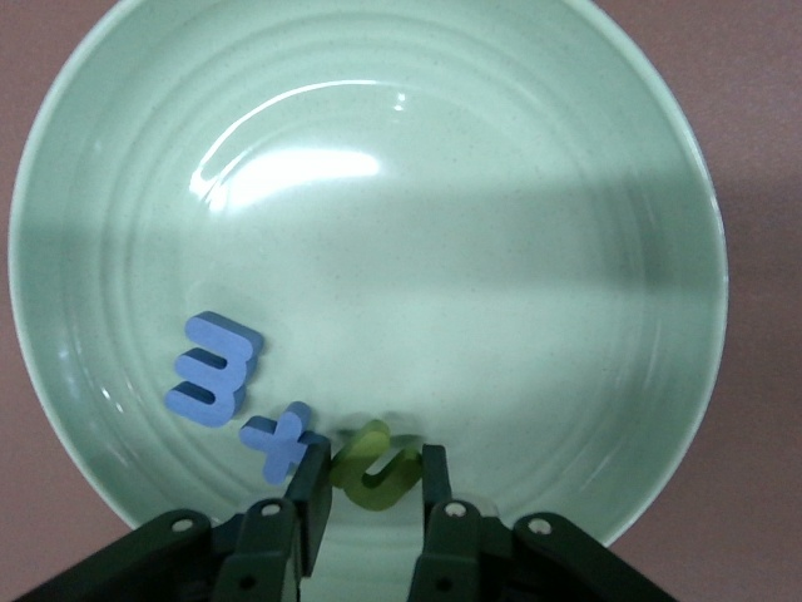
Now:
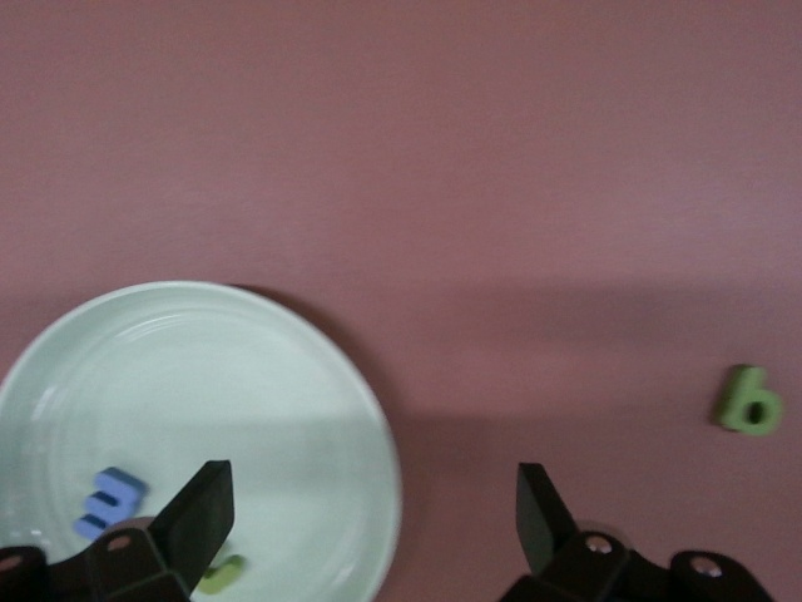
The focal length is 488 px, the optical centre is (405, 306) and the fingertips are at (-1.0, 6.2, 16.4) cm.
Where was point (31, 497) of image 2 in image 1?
[95, 339]
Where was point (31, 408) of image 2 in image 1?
[76, 209]
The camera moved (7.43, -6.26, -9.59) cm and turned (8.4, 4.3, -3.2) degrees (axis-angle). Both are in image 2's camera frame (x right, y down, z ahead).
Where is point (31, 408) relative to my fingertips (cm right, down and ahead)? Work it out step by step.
Match in image 1: (76, 209)
Lens distortion: small
Without the rotation = (76, 209) rotated by (-8.4, -4.3, 3.2) degrees = (32, 259)
Shift in y = 259 - 408 = -149 px
Pixels from centre = 259 - 306 = -47 px
Depth = (focal length * move down - pixels from centre * move ahead) / shift = (488 * (-6.26) - (-47) * (-9.59)) / (-149) = (-3054.88 - 450.73) / (-149) = -3505.61 / (-149) = 23.5 cm
Right of the camera: about -18.2 cm
Down from the camera: about 5.0 cm
Offset = (right, down, depth) - fingertips = (-18.2, 5.0, 23.5) - (-1.0, 6.2, 16.4) = (-17.2, -1.2, 7.1) cm
Between the fingers? no
